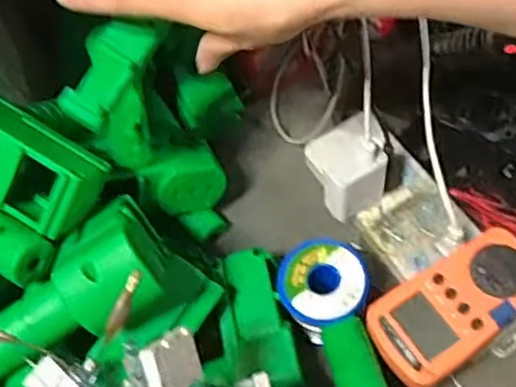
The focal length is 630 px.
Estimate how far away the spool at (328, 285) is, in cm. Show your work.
Endpoints: (283, 308), (361, 253)
True size ≈ 7.3 cm
Size in the image = sqrt((361 - 283)^2 + (308 - 253)^2) = 95 px
Depth = focal length * true size / size in the image = 630 * 7.3 / 95 = 48.4 cm
